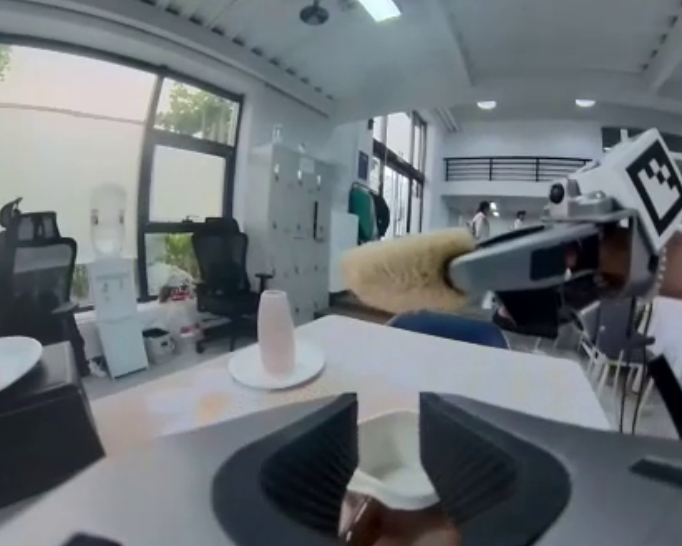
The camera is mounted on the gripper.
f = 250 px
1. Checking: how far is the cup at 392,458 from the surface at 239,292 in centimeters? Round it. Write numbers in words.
two hundred twenty-six centimetres
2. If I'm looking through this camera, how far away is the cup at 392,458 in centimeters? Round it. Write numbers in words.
twenty-one centimetres
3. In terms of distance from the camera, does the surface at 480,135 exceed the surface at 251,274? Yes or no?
yes
